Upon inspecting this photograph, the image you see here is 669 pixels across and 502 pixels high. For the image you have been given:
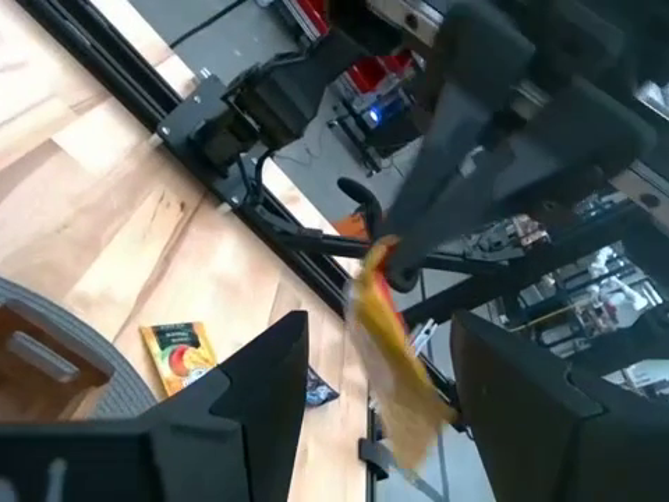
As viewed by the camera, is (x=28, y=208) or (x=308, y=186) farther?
(x=308, y=186)

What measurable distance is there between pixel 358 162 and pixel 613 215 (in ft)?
11.650

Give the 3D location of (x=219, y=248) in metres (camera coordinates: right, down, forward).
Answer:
(-0.129, -0.002, 0.510)

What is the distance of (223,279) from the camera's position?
0.489m

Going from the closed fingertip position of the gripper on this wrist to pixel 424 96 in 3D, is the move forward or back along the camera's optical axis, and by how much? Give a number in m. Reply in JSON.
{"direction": "forward", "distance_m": 0.052}

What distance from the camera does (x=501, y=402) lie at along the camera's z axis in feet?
0.256

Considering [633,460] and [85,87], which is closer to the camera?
[633,460]

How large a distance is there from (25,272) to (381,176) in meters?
4.093

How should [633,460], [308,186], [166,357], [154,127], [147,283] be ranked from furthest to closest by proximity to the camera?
[308,186]
[154,127]
[147,283]
[166,357]
[633,460]

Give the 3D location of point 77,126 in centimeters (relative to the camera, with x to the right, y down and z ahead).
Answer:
(-24.1, -11.7, 42.5)

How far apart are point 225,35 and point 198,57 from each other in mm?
565

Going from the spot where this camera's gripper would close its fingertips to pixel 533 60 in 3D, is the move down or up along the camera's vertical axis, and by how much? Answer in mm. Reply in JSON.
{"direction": "up", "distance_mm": 80}

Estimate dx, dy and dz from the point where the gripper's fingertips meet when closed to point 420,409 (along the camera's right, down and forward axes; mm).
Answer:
(12, 24, 15)

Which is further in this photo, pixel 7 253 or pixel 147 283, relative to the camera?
pixel 147 283

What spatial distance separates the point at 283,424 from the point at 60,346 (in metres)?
0.226

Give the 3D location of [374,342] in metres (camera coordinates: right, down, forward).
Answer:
(0.011, 0.025, 0.121)

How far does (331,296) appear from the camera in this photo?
0.643 meters

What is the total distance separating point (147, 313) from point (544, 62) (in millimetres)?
354

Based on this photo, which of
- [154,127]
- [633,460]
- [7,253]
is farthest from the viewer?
[154,127]

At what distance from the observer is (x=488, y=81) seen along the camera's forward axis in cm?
13.3

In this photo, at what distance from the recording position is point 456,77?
13.6 centimetres

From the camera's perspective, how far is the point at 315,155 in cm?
324.1

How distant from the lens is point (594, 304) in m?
4.655

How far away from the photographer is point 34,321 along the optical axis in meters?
0.246

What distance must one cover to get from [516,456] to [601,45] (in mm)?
120

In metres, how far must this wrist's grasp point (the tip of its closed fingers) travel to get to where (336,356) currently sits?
0.507

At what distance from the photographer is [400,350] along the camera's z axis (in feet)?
0.394
